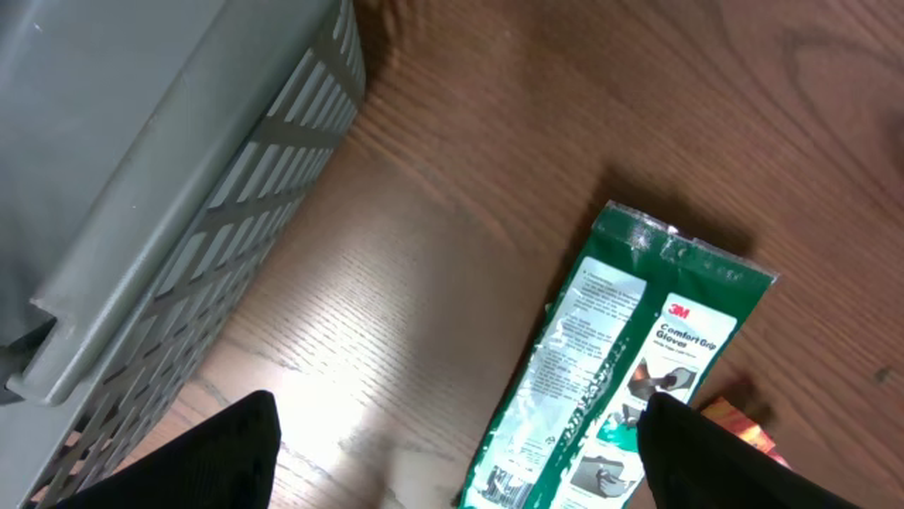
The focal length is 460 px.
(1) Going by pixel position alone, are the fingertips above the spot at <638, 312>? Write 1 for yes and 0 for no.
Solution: 0
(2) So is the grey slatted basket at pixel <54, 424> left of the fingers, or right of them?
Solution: left
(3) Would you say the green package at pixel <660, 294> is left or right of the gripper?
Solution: right
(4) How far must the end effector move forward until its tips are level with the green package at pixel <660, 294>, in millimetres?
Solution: 224
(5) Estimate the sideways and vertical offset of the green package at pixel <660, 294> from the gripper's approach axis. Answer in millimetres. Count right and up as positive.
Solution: (153, -105)
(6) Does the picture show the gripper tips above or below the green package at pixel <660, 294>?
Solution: below
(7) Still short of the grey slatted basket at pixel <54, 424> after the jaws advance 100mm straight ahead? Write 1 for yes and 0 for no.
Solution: 0
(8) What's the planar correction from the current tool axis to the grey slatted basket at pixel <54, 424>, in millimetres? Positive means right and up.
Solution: (-140, -51)
